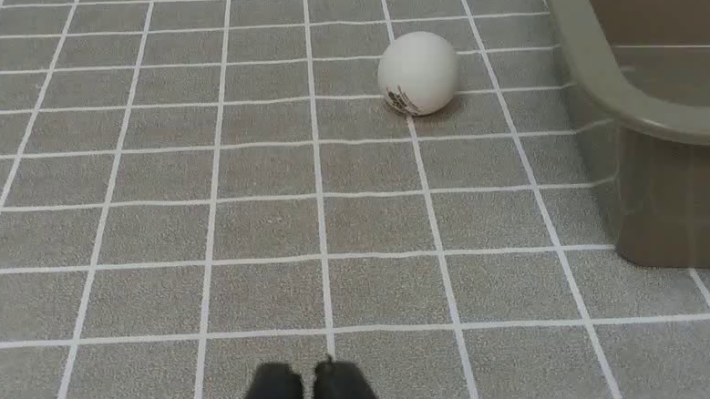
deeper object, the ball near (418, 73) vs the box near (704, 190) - The ball
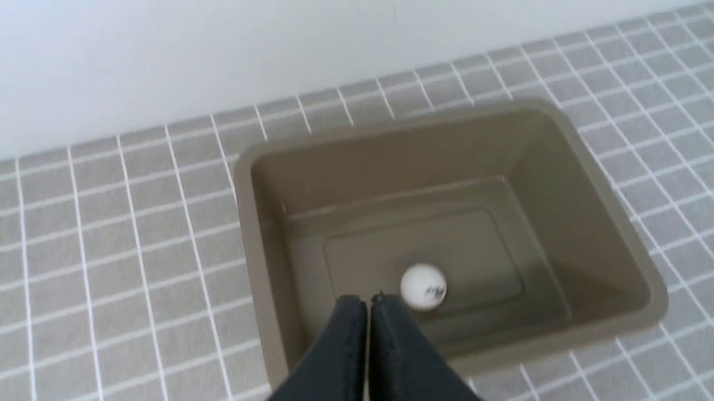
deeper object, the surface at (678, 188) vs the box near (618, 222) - The surface at (678, 188)
